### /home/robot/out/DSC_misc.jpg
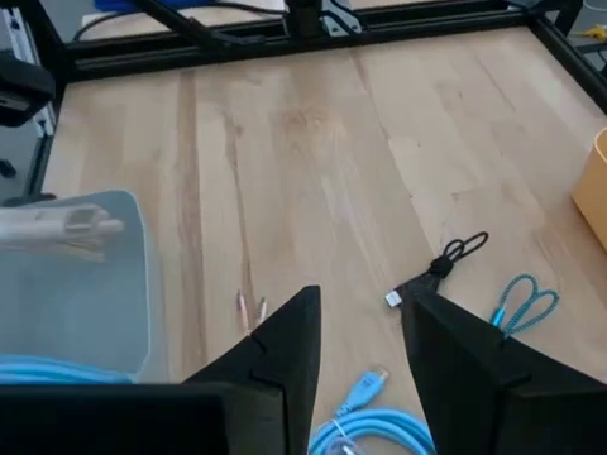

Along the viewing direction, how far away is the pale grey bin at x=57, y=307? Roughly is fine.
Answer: Around 0.40 metres.
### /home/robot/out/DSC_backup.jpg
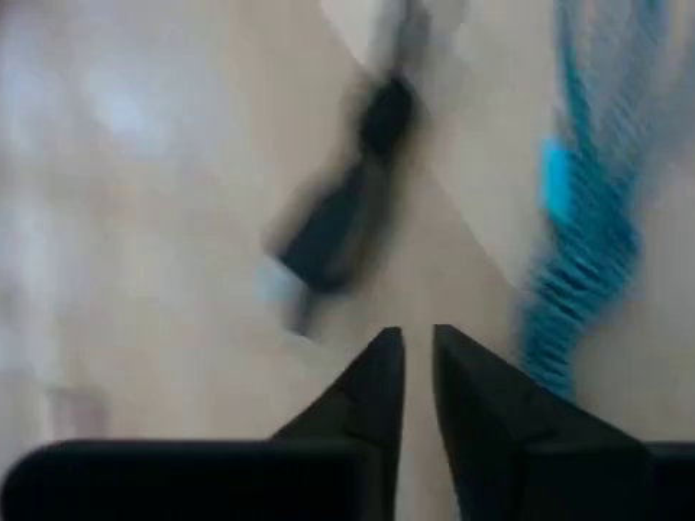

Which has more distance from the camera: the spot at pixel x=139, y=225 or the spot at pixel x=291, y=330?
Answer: The farther one is the spot at pixel x=139, y=225.
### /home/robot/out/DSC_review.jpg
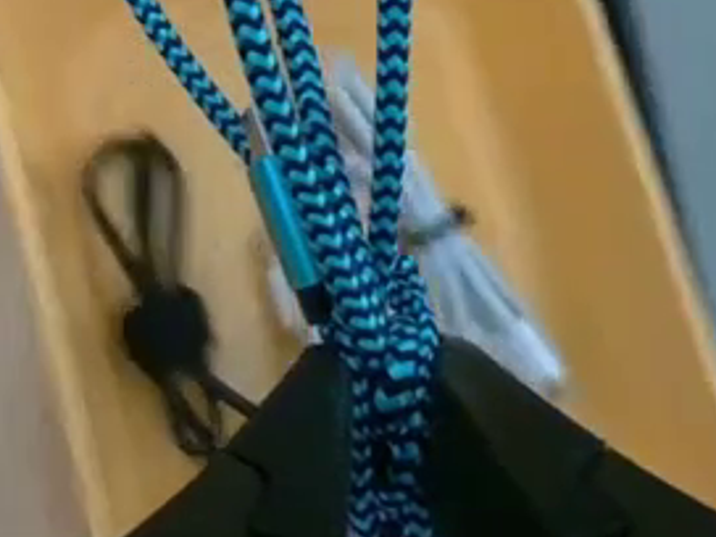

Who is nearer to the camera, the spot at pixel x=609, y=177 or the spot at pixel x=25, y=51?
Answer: The spot at pixel x=25, y=51 is in front.
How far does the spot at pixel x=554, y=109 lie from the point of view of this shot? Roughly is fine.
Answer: Looks like 0.22 metres.
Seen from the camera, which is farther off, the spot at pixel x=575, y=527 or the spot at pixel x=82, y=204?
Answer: The spot at pixel x=82, y=204 is the more distant one.
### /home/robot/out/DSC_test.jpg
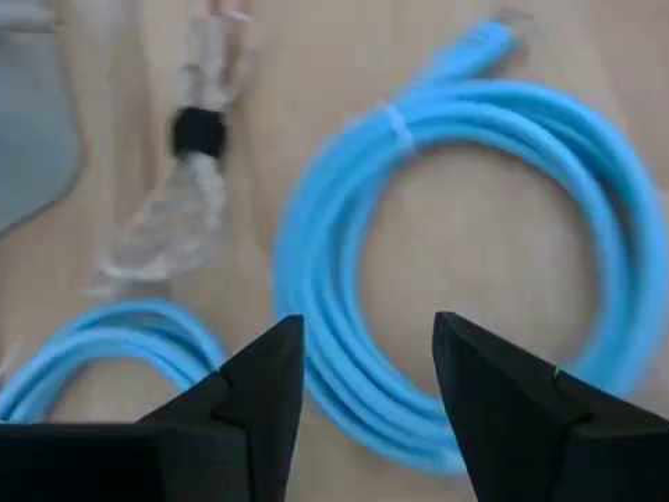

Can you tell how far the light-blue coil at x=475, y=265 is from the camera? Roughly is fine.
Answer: About 0.16 metres from the camera.
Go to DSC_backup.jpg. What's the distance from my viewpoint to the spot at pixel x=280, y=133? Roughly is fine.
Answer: Its depth is about 0.18 metres.
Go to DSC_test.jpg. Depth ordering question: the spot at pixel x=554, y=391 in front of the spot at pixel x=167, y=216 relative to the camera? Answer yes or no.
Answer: yes
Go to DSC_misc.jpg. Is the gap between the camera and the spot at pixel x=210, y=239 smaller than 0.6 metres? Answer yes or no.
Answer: yes
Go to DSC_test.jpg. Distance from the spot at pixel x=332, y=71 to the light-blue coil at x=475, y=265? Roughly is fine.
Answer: Looks like 0.10 metres.
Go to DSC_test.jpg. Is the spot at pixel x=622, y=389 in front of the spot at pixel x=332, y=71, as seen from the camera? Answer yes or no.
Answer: yes
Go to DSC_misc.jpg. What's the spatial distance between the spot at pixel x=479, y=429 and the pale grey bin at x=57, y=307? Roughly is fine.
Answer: Looks like 0.43 metres.
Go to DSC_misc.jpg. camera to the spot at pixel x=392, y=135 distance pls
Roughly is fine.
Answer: It's roughly 0.52 metres from the lens.
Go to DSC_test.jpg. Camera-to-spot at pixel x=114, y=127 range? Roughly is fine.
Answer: The camera is 0.23 metres from the spot at pixel x=114, y=127.
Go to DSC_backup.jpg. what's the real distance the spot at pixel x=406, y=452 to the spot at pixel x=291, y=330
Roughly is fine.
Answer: Best guess: 0.05 metres.
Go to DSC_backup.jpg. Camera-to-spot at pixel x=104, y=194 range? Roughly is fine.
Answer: The depth is 0.25 metres.
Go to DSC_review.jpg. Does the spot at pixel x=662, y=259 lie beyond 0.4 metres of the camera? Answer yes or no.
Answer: no
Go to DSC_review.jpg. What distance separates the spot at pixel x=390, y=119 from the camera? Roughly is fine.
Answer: The camera is 0.11 metres from the spot at pixel x=390, y=119.
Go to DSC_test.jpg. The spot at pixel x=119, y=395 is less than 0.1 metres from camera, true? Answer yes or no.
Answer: no
